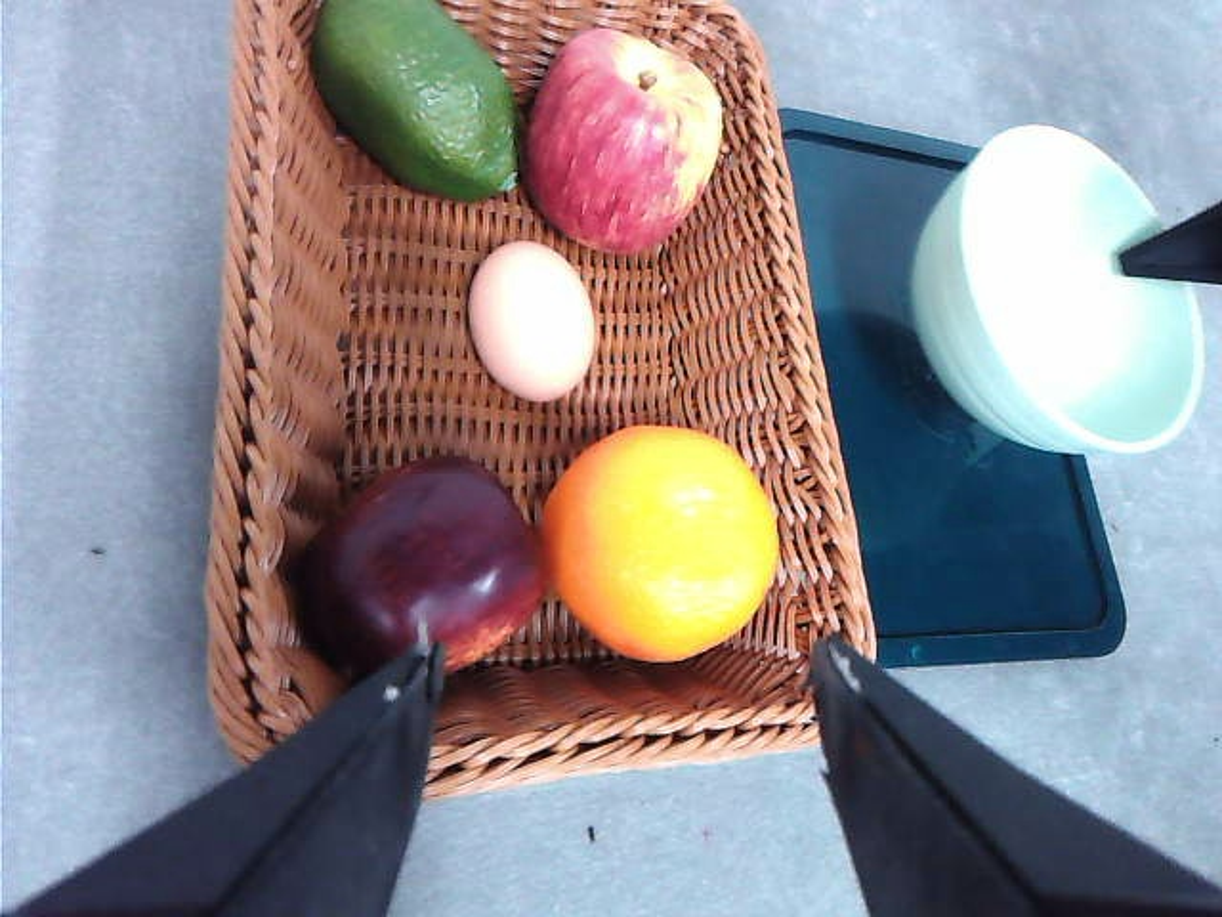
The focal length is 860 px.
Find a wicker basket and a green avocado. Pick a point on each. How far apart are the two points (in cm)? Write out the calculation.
Wicker basket: pixel (354, 377), depth ≈ 30.4 cm
Green avocado: pixel (409, 85), depth ≈ 29.3 cm
Difference across the image ≈ 10.0 cm
Depth difference = 30.4 − 29.3 = 1.1 cm
Distance = √(difference across the image² + depth difference²) = √(10.0² + 1.1²) = 10.1 cm
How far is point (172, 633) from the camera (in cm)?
27.0
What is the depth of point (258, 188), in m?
0.257
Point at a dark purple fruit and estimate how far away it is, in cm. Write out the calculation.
Pixel: (430, 545)
Edges: (325, 652), (511, 503)
Size in pixels = √((511 − 325)² + (652 − 503)²) = 238 px
True size ≈ 6.6 cm
Distance from the camera = focal length × true size ÷ size in pixels = 860 × 6.6 ÷ 238 = 23.8 cm
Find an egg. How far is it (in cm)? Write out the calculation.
Pixel: (527, 304)
Edges: (516, 244), (547, 399)
Size in pixels = √((547 − 516)² + (399 − 244)²) = 158 px
True size ≈ 5.6 cm
Distance from the camera = focal length × true size ÷ size in pixels = 860 × 5.6 ÷ 158 = 30.5 cm
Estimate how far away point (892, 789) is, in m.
0.096
